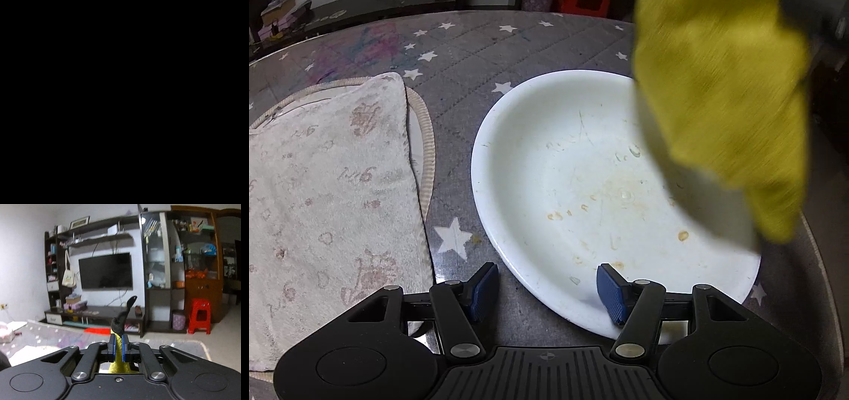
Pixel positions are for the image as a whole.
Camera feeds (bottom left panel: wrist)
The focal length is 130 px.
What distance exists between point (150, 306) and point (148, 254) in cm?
85.8

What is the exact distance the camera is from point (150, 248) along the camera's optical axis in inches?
72.47

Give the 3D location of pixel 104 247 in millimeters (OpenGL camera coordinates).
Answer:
(-293, 1047, -2369)

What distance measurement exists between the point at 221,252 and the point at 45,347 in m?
2.691

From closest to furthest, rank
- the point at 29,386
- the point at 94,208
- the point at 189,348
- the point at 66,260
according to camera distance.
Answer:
the point at 29,386, the point at 189,348, the point at 94,208, the point at 66,260

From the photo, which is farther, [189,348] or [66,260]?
[66,260]

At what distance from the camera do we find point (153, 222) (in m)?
1.682

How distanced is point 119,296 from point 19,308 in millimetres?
1946

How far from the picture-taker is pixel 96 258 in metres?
2.425

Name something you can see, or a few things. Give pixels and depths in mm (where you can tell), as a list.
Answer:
- red stool [200,316]: 1795 mm
- yellow cloth [118,344]

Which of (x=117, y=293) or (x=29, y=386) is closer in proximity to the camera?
(x=29, y=386)

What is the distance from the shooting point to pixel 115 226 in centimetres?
189.5

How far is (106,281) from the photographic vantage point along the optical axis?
248.0cm

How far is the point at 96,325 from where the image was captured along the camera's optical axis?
220.3cm

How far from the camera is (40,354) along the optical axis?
45.3 centimetres

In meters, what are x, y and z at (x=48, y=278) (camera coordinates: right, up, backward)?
(-1.574, 0.514, -2.572)

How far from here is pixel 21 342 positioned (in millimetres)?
531

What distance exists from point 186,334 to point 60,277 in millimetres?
2553
